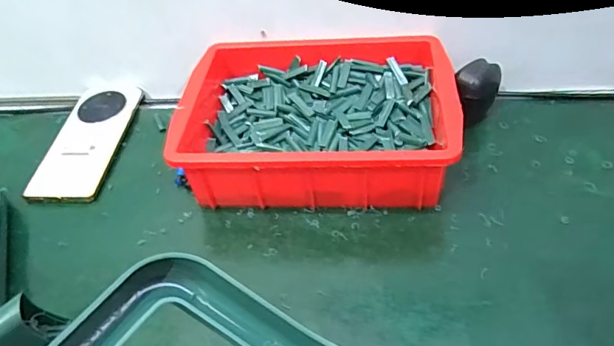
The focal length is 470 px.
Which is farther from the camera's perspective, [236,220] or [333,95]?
[333,95]

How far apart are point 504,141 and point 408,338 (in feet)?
0.76

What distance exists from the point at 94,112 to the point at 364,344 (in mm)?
401

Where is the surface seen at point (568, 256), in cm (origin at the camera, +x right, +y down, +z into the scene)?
(20.5, 6.5, 36.6)

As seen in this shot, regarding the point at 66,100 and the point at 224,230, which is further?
the point at 66,100

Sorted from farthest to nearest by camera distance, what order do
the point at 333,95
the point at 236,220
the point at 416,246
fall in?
the point at 333,95 → the point at 236,220 → the point at 416,246

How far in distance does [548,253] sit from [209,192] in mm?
287

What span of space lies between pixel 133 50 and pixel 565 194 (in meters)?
0.47

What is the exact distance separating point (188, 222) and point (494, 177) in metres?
0.28

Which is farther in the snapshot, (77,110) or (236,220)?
(77,110)

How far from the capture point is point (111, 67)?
546 mm

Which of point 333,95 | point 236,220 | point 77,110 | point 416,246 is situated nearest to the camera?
point 416,246

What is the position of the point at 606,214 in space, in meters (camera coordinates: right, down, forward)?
(0.249, 0.035, 0.387)

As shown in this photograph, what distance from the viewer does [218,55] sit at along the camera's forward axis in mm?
500

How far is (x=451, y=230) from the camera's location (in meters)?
0.39

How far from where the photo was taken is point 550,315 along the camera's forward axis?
1.107 ft

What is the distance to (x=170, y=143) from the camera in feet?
1.33

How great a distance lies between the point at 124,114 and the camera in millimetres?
529

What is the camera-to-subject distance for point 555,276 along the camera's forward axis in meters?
0.36

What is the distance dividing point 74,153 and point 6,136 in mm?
113

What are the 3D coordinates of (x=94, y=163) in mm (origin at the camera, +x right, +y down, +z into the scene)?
(-221, -10, 486)

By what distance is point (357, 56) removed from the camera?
49.2 centimetres

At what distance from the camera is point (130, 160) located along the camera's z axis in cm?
49.2
